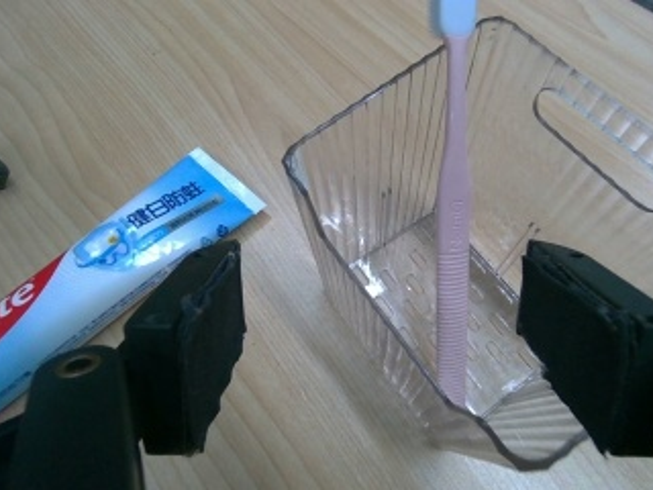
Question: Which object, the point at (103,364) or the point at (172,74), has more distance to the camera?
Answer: The point at (172,74).

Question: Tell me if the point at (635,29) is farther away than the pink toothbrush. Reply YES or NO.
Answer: YES.

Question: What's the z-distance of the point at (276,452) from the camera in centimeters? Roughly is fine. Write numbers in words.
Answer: Twenty centimetres.

